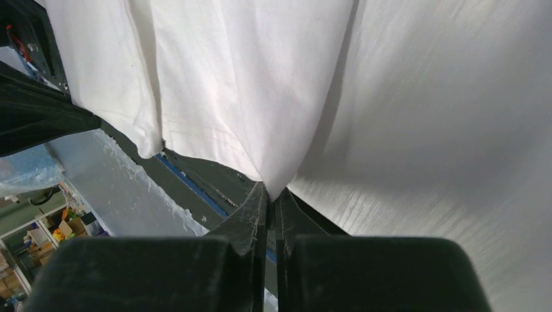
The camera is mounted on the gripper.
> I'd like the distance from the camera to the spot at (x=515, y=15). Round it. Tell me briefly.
The spot at (x=515, y=15) is at a depth of 0.07 m.
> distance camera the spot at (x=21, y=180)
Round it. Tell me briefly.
The range from the camera to the spot at (x=21, y=180) is 0.58 m.
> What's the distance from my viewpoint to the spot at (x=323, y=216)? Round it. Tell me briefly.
The estimated depth of the spot at (x=323, y=216) from the camera is 0.15 m.
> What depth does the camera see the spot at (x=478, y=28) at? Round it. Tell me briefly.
The range from the camera to the spot at (x=478, y=28) is 0.08 m.
